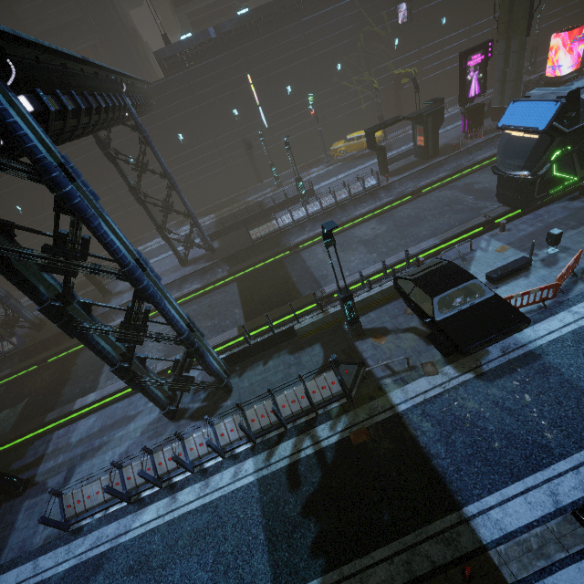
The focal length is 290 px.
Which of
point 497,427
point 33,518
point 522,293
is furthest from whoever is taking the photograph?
point 33,518

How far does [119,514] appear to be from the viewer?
32.8 ft

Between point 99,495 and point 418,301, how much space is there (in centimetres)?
1328

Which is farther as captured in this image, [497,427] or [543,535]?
[497,427]

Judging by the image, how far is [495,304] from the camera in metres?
9.16

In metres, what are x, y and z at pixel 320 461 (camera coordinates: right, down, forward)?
(0.90, 5.31, 9.16)

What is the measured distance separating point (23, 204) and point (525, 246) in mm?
41563

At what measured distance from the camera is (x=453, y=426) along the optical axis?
8680 mm

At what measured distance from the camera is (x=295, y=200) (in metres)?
25.6

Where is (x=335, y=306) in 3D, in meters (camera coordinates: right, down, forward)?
(1.96, 0.64, 13.21)

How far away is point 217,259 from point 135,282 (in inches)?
555

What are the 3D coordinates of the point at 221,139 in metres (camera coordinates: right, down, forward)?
(-7.46, -16.13, 30.81)

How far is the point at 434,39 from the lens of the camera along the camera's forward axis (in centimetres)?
3130

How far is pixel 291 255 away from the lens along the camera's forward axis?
70.2ft

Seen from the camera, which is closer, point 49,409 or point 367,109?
point 49,409

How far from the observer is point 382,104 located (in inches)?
1307

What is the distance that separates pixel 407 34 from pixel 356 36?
18.9ft

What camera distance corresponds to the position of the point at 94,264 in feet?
27.2

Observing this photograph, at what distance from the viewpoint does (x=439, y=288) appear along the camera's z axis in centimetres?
967

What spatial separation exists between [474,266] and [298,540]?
1243cm

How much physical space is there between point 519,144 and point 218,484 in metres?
20.9

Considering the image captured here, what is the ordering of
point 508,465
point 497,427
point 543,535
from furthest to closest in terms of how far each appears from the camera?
point 497,427 > point 508,465 > point 543,535

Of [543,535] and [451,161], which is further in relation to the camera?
[451,161]
